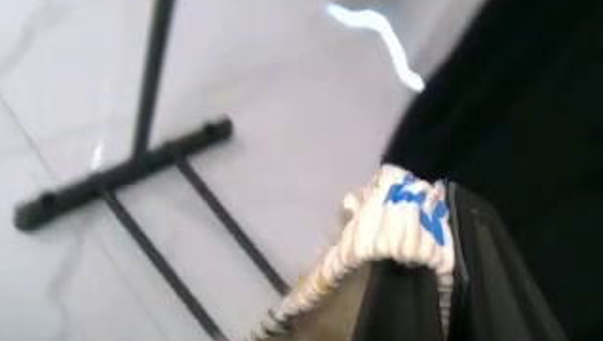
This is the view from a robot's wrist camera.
Question: Give me the range from the camera to the point at (x=288, y=242). No need to be exact.
Answer: Estimated at 115 cm.

Question: Determine whether the point at (x=187, y=210) or the point at (x=505, y=2) is closer to the camera.
Answer: The point at (x=505, y=2).

Question: the depth at the point at (x=223, y=208)? No need to be exact.
Answer: Maybe 114 cm.

Question: which one is more distant the point at (x=122, y=282) or the point at (x=23, y=16)
Answer: The point at (x=23, y=16) is the more distant one.

Question: What's the camera depth reading for the point at (x=267, y=119)? No need to be exact.
Answer: Depth: 130 cm.

Question: Say how far the point at (x=122, y=282) is from the point at (x=505, y=2). No need to be exact.
Answer: Just about 75 cm.

